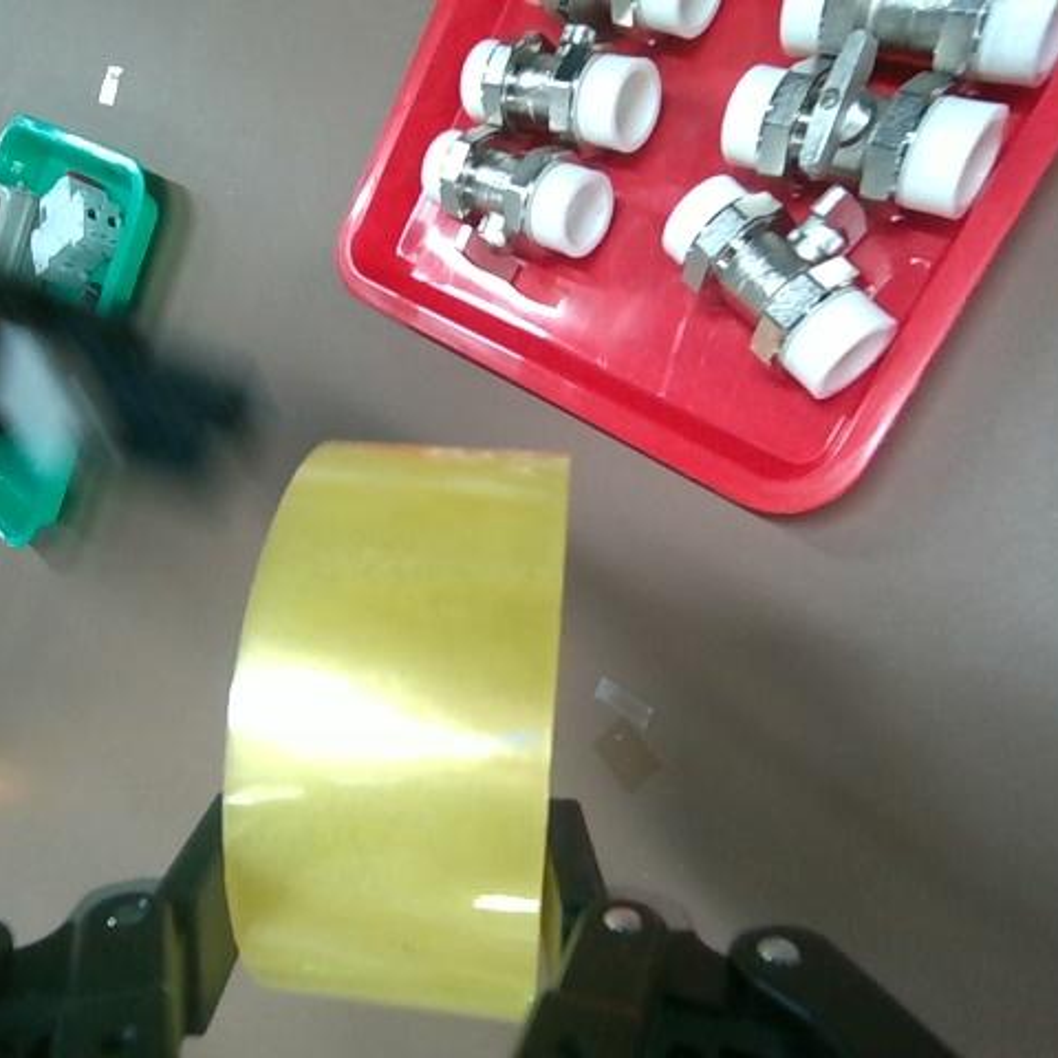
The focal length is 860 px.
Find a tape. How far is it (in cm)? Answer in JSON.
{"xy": [393, 695], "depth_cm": 12.3}
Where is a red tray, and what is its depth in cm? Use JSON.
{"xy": [602, 331], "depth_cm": 43.2}
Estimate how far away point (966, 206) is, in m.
0.32
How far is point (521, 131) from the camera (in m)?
0.44
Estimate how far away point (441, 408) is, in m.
0.49
